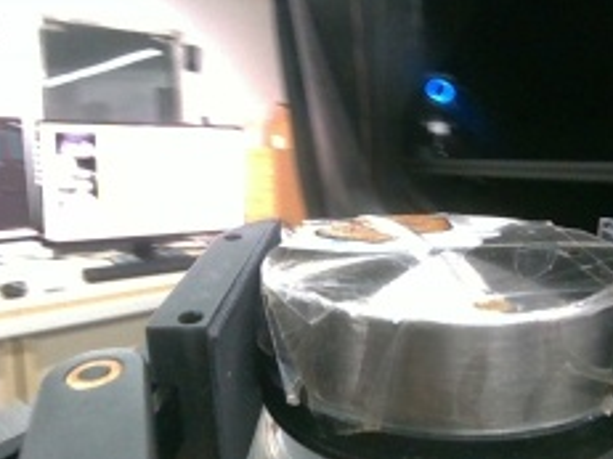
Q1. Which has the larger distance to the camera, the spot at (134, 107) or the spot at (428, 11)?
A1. The spot at (134, 107)

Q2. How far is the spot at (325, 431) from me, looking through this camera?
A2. 7 cm

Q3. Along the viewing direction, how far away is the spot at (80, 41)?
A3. 327 cm

